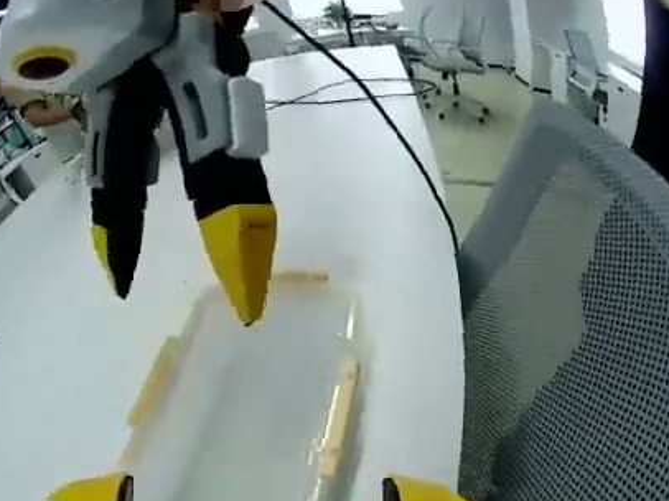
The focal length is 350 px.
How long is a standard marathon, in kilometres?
About 42.2 kilometres

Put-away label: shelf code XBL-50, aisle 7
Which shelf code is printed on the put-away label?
XBL-50

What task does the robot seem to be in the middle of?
Reaching over a table with its grippers

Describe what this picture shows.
Robot grippers with yellow tips hover over a white table with a clear, shallow rectangular item taped to it, in an office with mesh chairs.

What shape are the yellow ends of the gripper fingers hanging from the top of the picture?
They taper to a point, like wedges.

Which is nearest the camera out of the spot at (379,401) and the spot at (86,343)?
The spot at (379,401).

